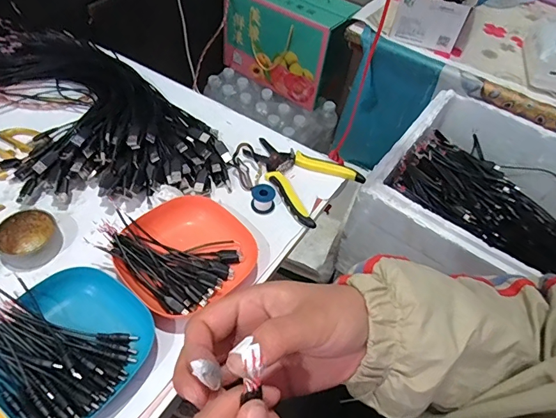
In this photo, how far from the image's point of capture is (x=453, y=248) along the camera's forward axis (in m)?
0.573

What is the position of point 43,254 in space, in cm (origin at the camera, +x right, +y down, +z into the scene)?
(-26.4, 5.1, 46.2)

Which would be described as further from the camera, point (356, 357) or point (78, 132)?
point (78, 132)

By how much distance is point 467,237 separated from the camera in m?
0.566

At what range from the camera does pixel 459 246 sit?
1.855 ft

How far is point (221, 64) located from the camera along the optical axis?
1175mm

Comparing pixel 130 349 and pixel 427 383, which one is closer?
pixel 427 383

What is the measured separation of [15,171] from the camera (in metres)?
0.522

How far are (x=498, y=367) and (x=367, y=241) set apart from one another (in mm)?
361

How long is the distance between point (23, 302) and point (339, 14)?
0.888m

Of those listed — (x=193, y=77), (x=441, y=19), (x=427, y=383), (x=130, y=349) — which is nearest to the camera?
(x=427, y=383)

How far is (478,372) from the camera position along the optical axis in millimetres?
313

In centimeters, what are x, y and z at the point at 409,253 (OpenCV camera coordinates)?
(19.5, 6.5, 63.3)

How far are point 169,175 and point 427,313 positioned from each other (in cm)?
34.7

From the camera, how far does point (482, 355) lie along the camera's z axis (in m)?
0.300

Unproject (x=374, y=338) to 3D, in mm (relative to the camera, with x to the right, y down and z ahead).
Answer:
(62, 83, 273)

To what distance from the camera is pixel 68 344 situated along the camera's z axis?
0.391 meters

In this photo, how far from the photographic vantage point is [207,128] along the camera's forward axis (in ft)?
1.969

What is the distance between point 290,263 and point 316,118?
499 millimetres

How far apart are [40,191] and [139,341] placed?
24.5cm

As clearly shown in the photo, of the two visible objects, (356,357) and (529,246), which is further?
(529,246)

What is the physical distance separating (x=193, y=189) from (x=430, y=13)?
21.09 inches

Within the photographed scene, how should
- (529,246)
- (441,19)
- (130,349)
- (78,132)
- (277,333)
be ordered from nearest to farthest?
1. (277,333)
2. (130,349)
3. (78,132)
4. (529,246)
5. (441,19)
